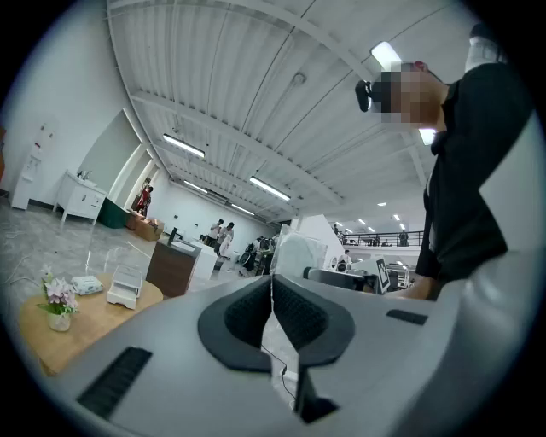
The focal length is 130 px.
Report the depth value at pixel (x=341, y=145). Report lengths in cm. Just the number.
177
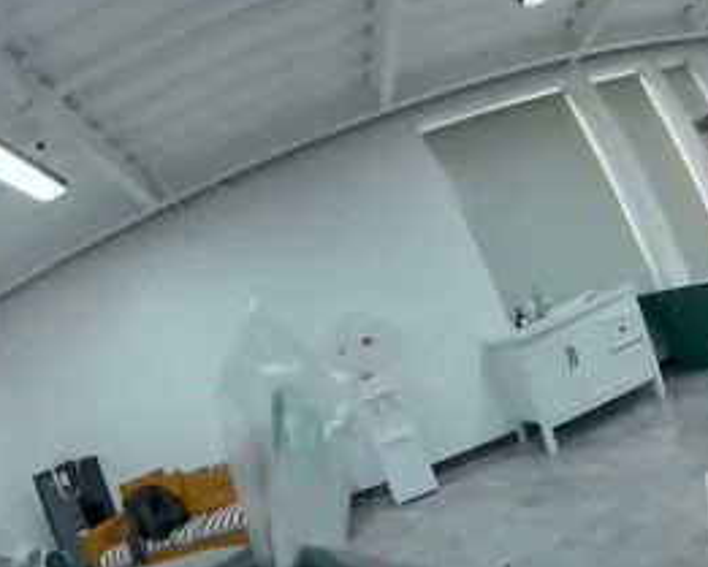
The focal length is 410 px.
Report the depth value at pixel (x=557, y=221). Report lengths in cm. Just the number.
331
